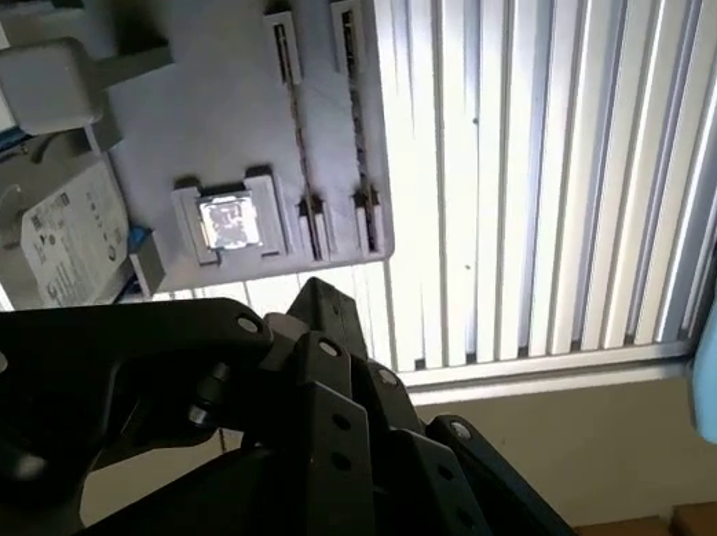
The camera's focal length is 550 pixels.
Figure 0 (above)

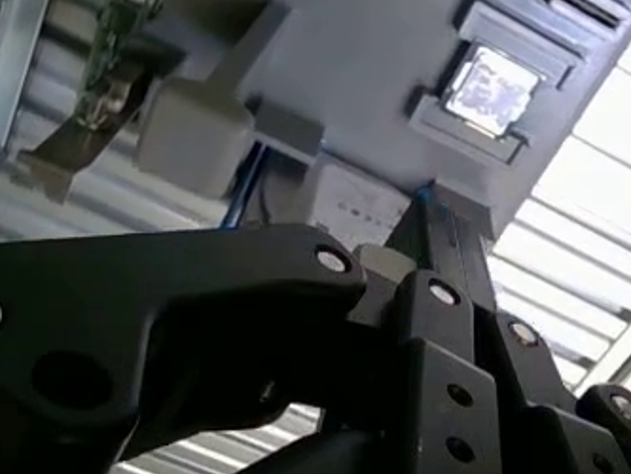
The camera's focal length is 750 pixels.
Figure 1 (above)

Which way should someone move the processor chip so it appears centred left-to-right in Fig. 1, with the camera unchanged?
left
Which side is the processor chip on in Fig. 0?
left
